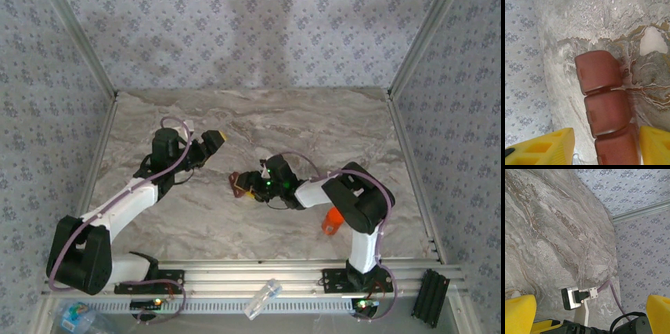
- Compute the displacement from the fingertips to the reddish-brown compartment strip located at (603, 109) in the end-effector frame. (in cm)
= left by 0.2; up by 1.7; forward by 0.5
